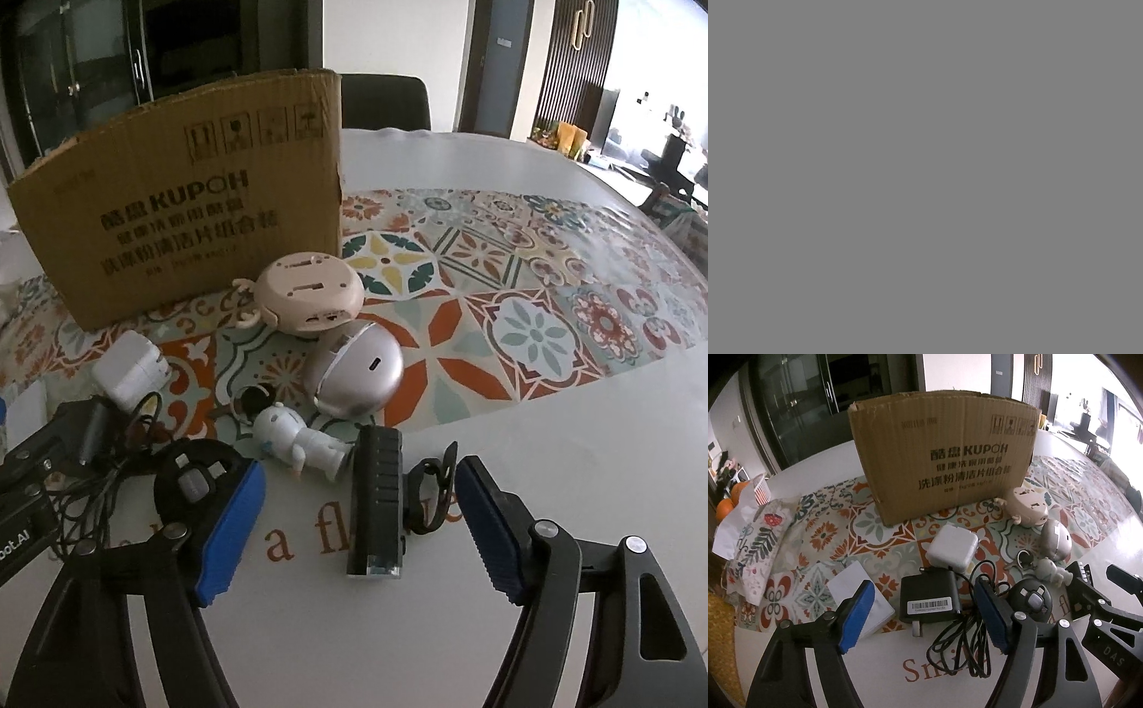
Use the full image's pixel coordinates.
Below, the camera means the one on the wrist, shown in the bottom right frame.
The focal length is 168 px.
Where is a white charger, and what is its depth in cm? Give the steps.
Pixel: (952, 548)
Edge pixels: (932, 540), (973, 557)
Size in pixels = √((973 - 932)² + (557 - 540)²) = 44 px
True size ≈ 4.5 cm
Depth = focal length · true size / size in pixels = 168 · 4.5 / 44 = 17.2 cm
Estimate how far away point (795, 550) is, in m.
0.213
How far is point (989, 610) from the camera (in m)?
0.083
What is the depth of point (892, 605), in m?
0.162
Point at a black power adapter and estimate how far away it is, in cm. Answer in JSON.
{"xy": [929, 599], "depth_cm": 13.4}
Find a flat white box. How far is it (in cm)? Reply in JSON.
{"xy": [879, 612], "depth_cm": 14.4}
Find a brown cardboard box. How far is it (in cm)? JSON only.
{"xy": [944, 454], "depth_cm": 15.9}
